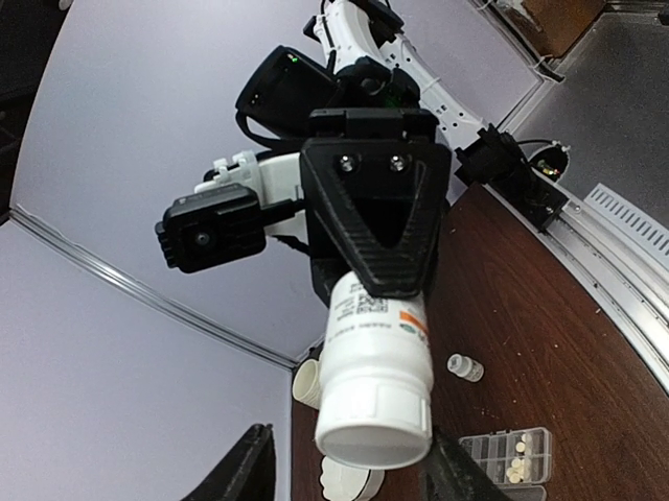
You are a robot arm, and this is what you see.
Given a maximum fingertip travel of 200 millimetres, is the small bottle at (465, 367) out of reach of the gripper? yes
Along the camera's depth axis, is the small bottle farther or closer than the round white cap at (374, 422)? farther
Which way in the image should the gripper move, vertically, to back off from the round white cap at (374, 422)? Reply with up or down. down
